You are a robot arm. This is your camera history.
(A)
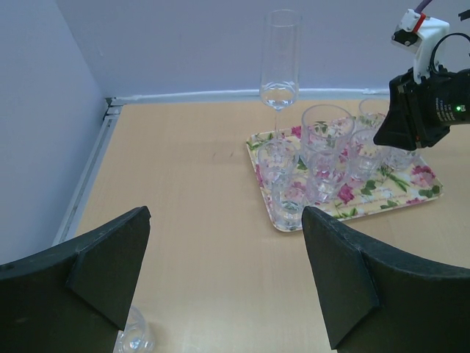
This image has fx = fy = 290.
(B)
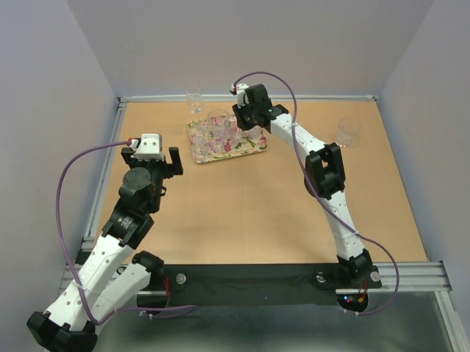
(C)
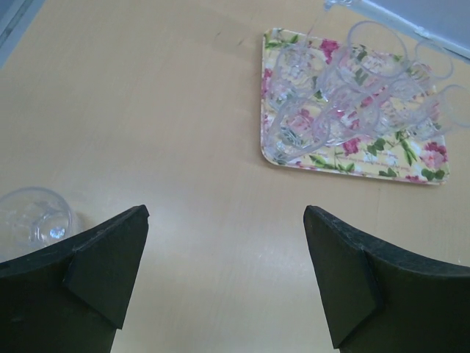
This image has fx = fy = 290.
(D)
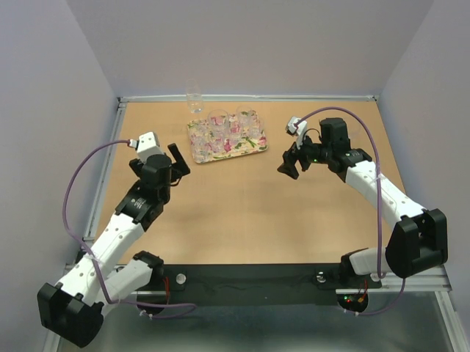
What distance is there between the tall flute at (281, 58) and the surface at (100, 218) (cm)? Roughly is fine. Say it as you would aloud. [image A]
Thirty-eight centimetres.

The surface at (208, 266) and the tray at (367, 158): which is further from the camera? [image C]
The tray at (367, 158).

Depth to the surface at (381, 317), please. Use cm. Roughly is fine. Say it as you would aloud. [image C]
Seven centimetres.

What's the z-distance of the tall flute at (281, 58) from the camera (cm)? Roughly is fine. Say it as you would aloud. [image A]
Thirty-eight centimetres.

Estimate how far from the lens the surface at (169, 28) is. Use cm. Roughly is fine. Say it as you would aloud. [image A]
Fifty-six centimetres.

